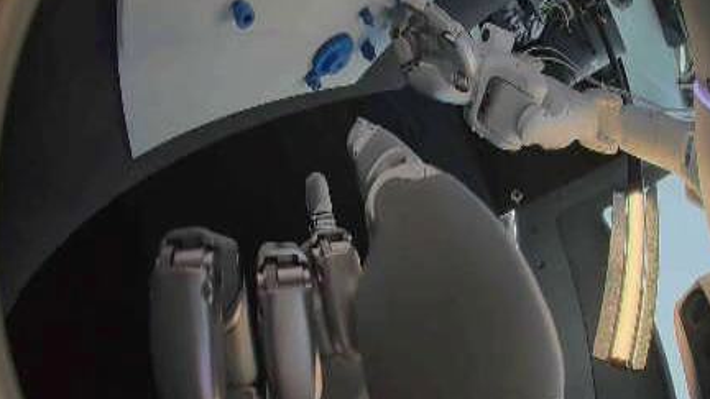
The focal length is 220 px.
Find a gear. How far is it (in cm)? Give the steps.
Pixel: (331, 55)
Endpoints: (305, 83), (351, 38)
Apparent span = √((351 - 305)² + (83 - 38)²) = 64 px
Physical span ≈ 8.0 cm
Depth = focal length × physical span / apparent span = 220 × 8.0 / 64 = 27.5 cm
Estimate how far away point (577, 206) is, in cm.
167.8
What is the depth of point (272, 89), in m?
0.246
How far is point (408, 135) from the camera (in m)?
1.399
